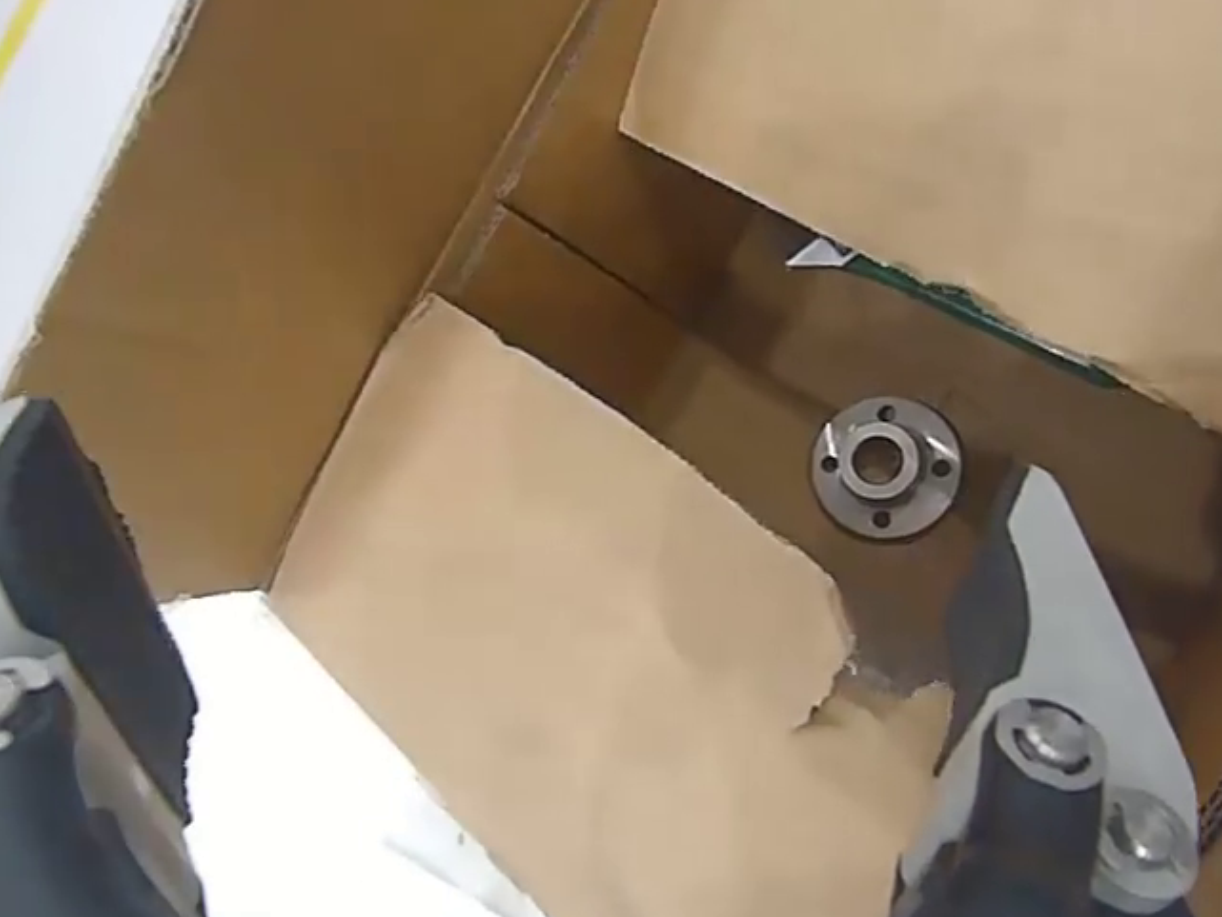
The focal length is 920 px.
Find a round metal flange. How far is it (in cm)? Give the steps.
Position in the image: (883, 458)
Edges: (811, 470), (961, 470)
Apparent size = 961 - 811 = 150 px
True size ~ 5.7 cm
Depth = focal length * true size / apparent size = 920 * 5.7 / 150 = 35.0 cm
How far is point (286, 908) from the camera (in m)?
0.486
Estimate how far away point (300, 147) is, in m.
0.222
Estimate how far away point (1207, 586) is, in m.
0.300
